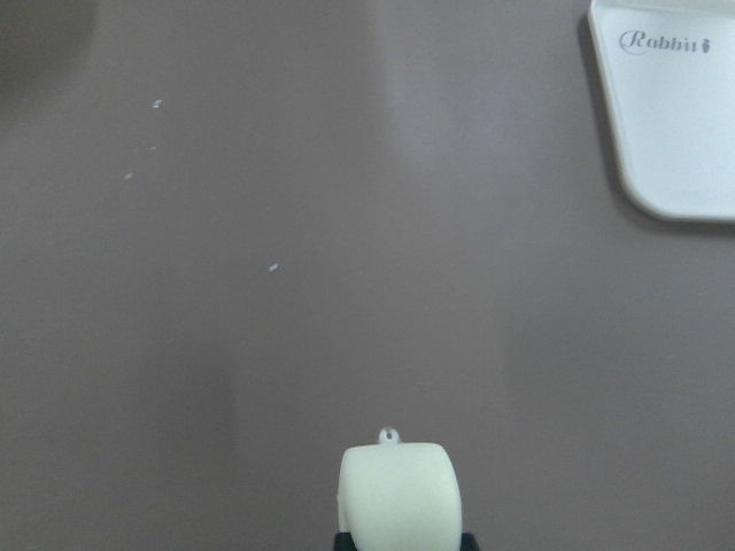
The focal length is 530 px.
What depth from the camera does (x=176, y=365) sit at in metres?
0.301

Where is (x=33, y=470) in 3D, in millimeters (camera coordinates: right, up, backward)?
(-172, -99, -273)

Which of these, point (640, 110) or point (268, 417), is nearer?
point (268, 417)

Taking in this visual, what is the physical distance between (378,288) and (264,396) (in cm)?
9.4

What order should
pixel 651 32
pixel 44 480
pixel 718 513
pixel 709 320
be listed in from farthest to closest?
pixel 651 32
pixel 709 320
pixel 718 513
pixel 44 480

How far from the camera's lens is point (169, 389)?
0.972 ft

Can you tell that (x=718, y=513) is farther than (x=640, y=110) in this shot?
No

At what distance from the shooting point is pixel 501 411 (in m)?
0.314

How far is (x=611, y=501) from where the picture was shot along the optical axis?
0.303 meters

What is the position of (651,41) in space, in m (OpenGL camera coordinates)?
(0.236, 0.198, -0.444)

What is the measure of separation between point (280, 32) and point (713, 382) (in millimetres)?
384

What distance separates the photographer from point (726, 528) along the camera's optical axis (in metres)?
0.305

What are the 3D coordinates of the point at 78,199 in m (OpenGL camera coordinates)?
(-0.179, 0.049, -0.331)

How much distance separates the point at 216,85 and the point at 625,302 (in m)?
0.315

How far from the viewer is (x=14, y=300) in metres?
0.303

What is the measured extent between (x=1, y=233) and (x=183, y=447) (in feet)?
0.557

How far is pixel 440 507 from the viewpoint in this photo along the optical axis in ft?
0.449

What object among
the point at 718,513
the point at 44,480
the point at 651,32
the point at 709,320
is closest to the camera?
the point at 44,480

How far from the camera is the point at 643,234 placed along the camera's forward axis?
37.3 centimetres

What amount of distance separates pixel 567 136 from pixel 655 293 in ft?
0.428

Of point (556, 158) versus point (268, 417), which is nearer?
point (268, 417)

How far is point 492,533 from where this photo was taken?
0.946ft

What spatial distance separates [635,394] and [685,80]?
0.270 meters
